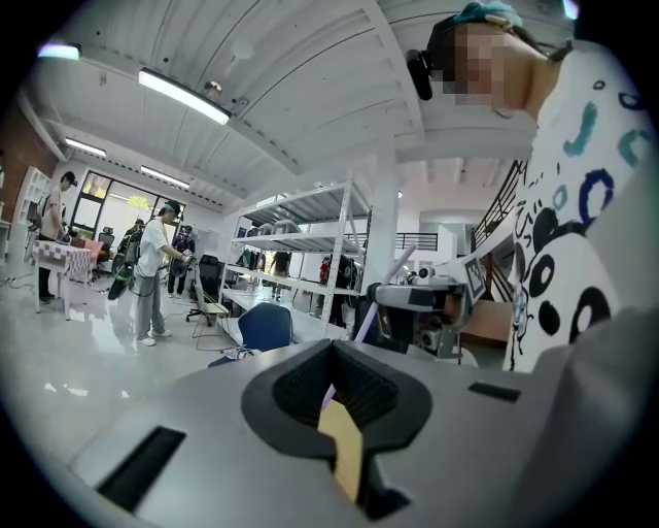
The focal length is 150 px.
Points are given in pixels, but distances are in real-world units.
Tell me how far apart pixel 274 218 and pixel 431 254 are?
7055 mm

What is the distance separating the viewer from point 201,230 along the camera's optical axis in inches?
159.92

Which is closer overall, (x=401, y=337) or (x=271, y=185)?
(x=401, y=337)

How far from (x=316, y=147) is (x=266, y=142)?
2.548ft

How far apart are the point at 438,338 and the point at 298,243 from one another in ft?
5.684

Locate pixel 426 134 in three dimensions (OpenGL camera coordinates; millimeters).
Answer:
(1133, 1515, -1330)

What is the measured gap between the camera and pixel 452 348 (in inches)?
7.18

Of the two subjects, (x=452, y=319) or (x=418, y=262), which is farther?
(x=418, y=262)

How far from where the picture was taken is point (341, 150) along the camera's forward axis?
202.6 centimetres

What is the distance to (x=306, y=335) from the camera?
1.222 meters

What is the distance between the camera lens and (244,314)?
113.8cm

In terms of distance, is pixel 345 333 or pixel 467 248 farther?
pixel 467 248

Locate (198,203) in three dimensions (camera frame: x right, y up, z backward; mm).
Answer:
(-4251, 1947, -3954)

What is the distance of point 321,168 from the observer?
2.244 metres

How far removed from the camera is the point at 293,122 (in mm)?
1604

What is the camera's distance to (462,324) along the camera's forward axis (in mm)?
175

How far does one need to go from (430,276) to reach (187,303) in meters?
4.166
